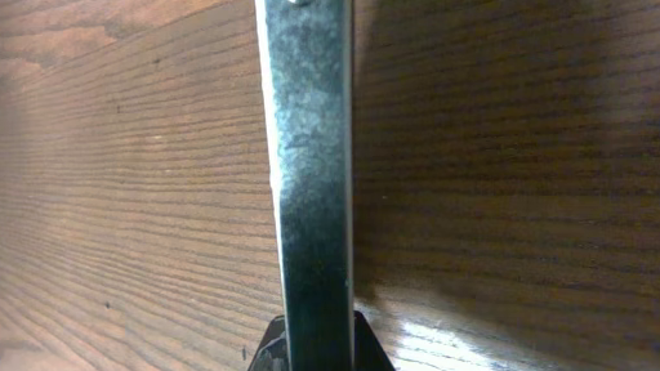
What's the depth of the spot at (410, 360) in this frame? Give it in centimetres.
I'd estimate 12.0 centimetres.
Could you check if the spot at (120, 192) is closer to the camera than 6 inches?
No
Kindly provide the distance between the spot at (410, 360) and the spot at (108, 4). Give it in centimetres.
approx 22.3 centimetres
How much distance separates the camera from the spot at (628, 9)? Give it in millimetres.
96 millimetres, roughly.
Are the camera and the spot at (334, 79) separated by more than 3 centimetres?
Yes
